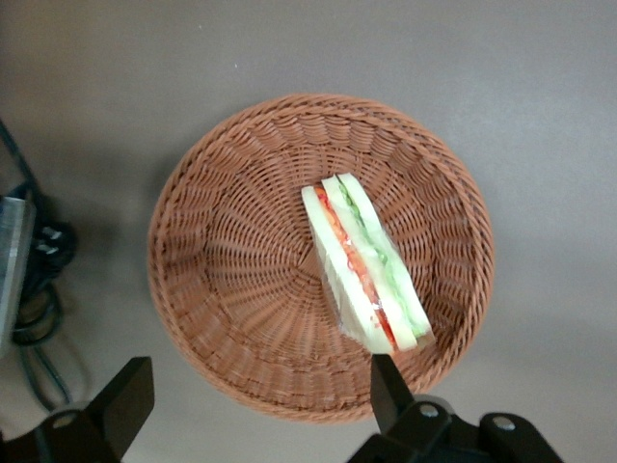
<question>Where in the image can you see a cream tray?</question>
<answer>I don't see the cream tray anywhere in the frame.</answer>
